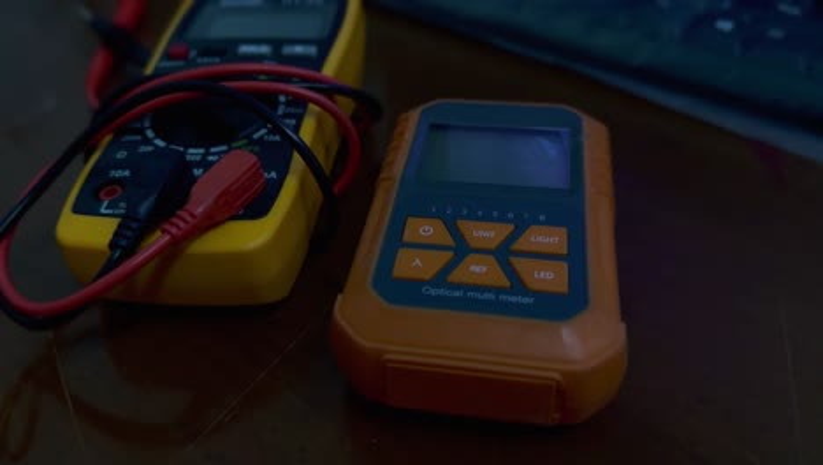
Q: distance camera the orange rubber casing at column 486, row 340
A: 30.4 centimetres
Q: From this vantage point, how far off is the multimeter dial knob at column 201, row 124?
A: 37.8 centimetres
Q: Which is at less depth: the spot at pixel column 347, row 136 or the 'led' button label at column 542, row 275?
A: the 'led' button label at column 542, row 275
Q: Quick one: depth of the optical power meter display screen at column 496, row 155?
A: 36.5 centimetres
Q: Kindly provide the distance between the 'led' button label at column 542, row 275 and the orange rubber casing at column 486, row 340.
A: 2.9 centimetres
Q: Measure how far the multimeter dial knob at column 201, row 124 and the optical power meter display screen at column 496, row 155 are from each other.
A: 9.9 centimetres
